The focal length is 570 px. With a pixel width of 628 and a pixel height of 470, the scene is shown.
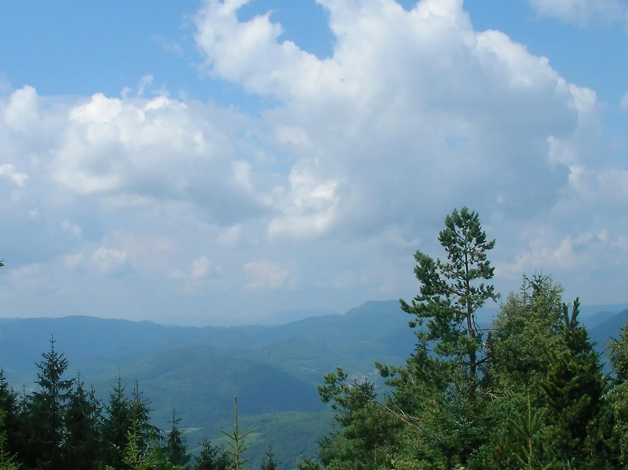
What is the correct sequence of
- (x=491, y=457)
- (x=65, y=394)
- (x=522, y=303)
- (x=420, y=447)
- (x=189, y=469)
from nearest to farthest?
(x=491, y=457), (x=420, y=447), (x=65, y=394), (x=189, y=469), (x=522, y=303)

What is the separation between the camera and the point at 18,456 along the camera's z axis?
24.5 meters

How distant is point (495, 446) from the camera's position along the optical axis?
15648 mm

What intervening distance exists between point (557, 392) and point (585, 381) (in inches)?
34.3

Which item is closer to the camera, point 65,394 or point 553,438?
point 553,438

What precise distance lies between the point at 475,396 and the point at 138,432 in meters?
14.3

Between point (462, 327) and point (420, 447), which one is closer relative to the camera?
point (420, 447)

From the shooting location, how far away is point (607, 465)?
1678cm

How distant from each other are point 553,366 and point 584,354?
985mm

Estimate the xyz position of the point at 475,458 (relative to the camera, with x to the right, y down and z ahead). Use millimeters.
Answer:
(4758, 6652, 16843)

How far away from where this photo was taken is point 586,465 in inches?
655

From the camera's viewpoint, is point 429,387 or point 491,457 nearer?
point 491,457

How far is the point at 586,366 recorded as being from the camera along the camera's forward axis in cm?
1755

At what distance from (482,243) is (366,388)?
1074 centimetres

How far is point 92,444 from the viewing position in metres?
25.1

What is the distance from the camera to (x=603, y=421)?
16.9 metres

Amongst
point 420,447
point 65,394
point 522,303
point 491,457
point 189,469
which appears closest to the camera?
point 491,457

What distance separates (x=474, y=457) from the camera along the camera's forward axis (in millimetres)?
17017

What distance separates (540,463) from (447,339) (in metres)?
15.4

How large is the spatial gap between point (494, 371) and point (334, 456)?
12804mm

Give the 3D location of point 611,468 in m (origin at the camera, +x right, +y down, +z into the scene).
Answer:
(8.59, 6.82, 16.77)

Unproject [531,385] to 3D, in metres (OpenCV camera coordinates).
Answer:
(8.60, 6.03, 22.93)

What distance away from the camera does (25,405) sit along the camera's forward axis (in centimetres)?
2624
